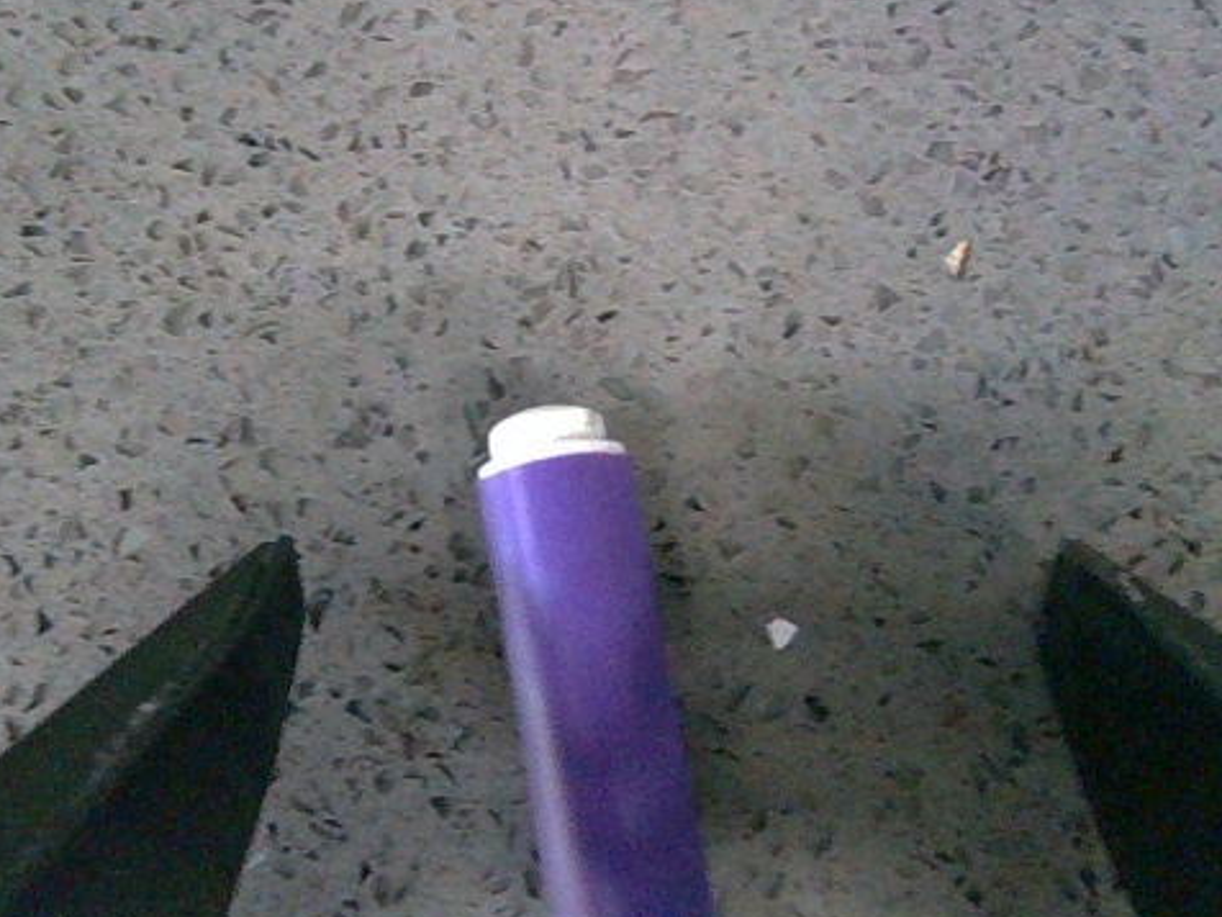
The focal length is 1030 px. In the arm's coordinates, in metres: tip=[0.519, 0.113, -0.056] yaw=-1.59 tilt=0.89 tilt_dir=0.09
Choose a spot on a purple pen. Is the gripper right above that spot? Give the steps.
Purple pen: pixel (622, 851)
Spot straight below the gripper: (657, 588)
Gap right in the picture ≈ -0.004 m
Gap up in the picture ≈ -0.023 m
Picture right, in the arm's axes = (cos(yaw), sin(yaw)) = (cos(-1.59), sin(-1.59)) = (-0.019, -1.000)
Picture up, in the arm's axes = (-sin(yaw), cos(yaw)) = (1.000, -0.019)
Move = gap right × picture right + gap up × picture up = -0.004 × (-0.019, -1.000) + (-0.023) × (1.000, -0.019) = (-0.023, 0.004) m
Goal = tip + move = (0.519, 0.113) + (-0.023, 0.004) = (0.496, 0.117) m
Distance to move = √((-0.023)² + 0.004²) = 0.023 m
Lined up (within 0.02 m)? 0.023 ≥ 0.02, so no
